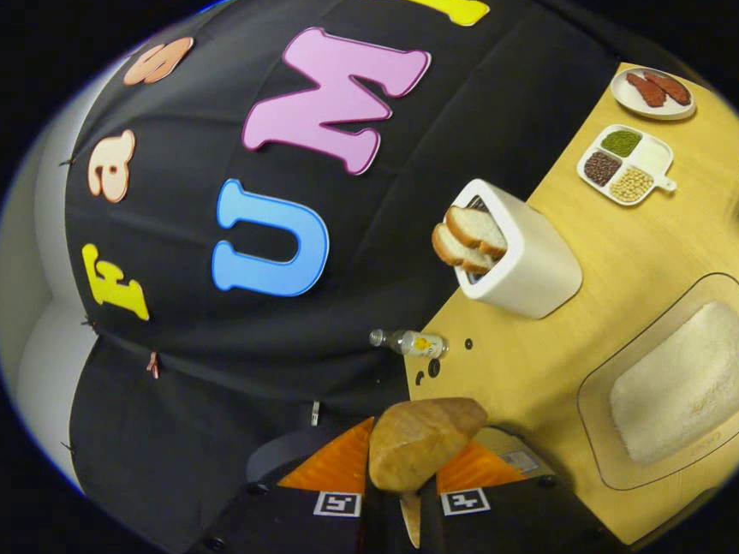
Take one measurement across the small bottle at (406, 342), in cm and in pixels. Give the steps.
True span ≈ 19.5 cm
Opposite edges: (369, 337), (447, 348)
Apparent span = sqrt((447 - 369)^2 + (348 - 337)^2) = 79 px
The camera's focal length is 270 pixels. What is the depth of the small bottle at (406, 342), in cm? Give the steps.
Depth = focal length * true span / apparent span = 270 * 19.5 / 79 = 66.6 cm
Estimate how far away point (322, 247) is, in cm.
64.4
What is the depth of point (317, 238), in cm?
62.6
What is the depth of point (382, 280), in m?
0.735
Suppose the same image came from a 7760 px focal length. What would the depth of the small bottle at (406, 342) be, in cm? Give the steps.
Depth = focal length * true span / apparent span = 7760 * 19.5 / 79 = 1915.4 cm
